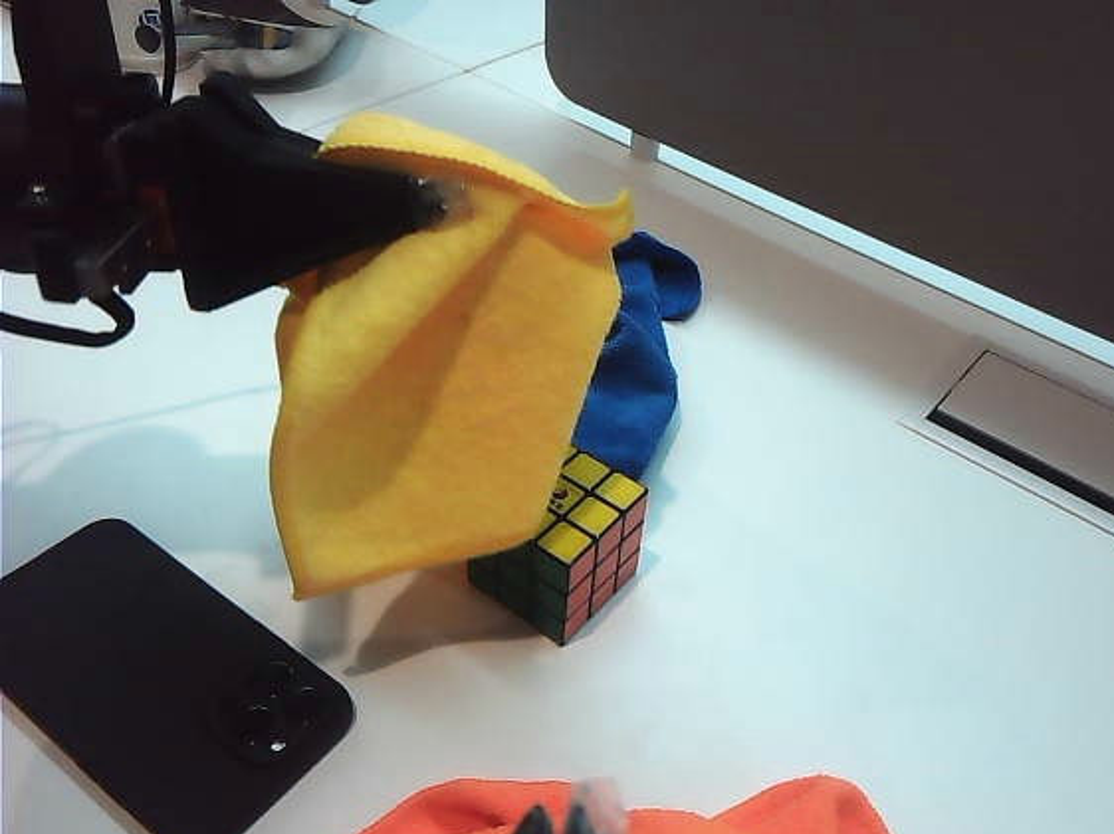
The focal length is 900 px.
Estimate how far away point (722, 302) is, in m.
0.601
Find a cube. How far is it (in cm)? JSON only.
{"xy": [565, 545], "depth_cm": 36.6}
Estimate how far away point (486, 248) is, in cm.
30.6
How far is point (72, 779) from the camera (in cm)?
33.7
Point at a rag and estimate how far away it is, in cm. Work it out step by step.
Pixel: (427, 409)
Edges: (275, 338), (577, 414)
Apparent size = √((577 - 275)² + (414 - 338)²) = 311 px
Actual size ≈ 10.7 cm
Depth = focal length · actual size / apparent size = 900 · 10.7 / 311 = 31.0 cm
